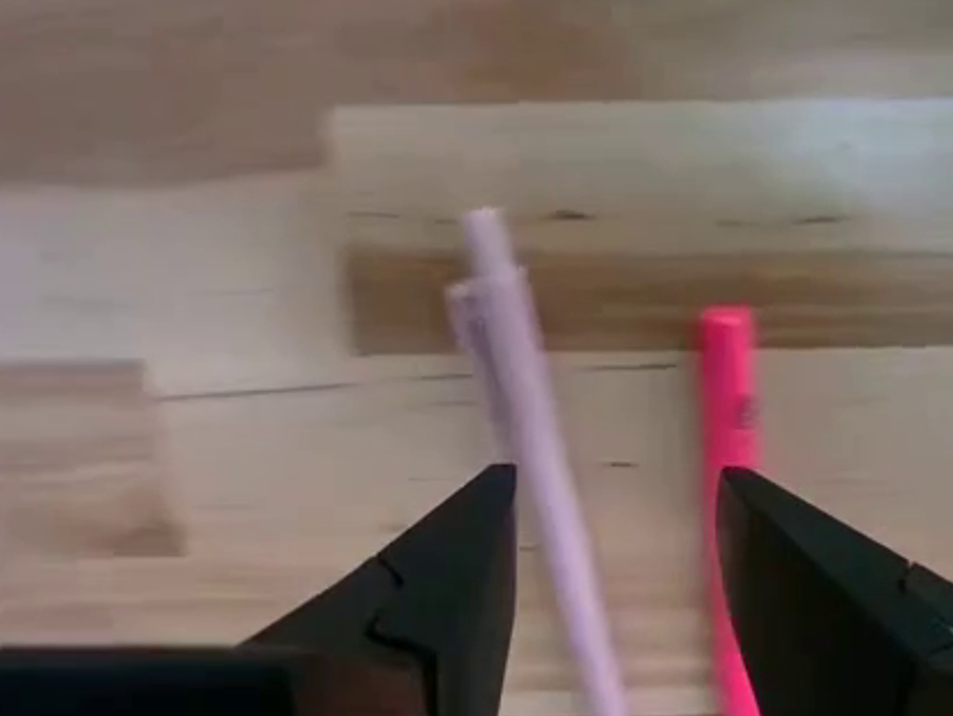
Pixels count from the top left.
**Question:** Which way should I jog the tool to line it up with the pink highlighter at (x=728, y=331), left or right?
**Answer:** Right.

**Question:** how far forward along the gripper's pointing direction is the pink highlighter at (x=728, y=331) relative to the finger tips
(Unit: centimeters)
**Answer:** 3.6 centimeters.

